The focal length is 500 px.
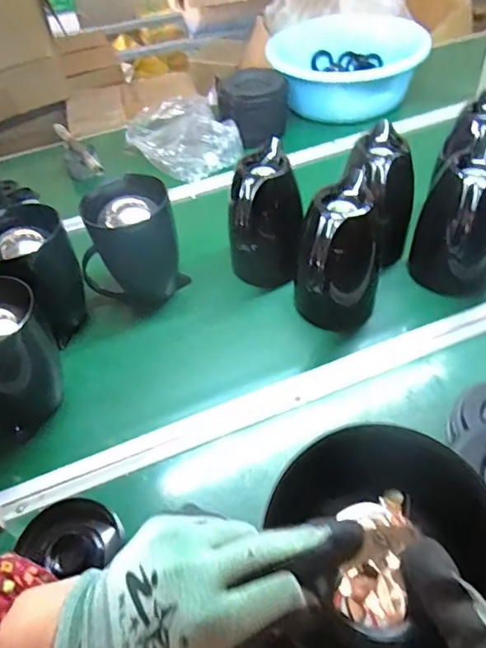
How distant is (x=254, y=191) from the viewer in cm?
70.6

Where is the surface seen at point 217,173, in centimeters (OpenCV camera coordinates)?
(-5.4, -32.4, 107.3)

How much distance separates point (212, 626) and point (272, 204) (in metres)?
0.662

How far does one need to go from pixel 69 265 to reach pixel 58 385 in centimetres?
18.4

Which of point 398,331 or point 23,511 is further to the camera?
point 398,331

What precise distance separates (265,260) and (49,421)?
0.420 m

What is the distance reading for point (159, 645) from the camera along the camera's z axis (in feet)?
0.712

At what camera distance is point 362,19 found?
135.1cm

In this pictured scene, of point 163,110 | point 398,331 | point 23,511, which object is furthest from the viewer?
point 163,110

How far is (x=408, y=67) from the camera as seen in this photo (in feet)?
3.750

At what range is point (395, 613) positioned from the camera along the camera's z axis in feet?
0.924

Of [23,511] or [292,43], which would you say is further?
[292,43]

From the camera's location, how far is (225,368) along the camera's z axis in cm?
75.8

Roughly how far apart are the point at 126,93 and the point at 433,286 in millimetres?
1281

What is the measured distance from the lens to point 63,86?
5.326 ft

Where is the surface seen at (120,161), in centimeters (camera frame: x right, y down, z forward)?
(-27.0, -36.0, 109.9)

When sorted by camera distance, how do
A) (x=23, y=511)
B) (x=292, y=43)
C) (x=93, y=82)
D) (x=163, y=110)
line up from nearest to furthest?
1. (x=23, y=511)
2. (x=163, y=110)
3. (x=292, y=43)
4. (x=93, y=82)

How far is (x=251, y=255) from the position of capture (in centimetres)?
83.4

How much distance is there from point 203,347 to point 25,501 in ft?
1.058

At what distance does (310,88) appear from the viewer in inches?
45.09

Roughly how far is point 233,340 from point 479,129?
1.685 feet

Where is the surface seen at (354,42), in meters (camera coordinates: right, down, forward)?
(0.305, -0.768, 1.357)

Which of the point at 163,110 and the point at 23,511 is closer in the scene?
the point at 23,511
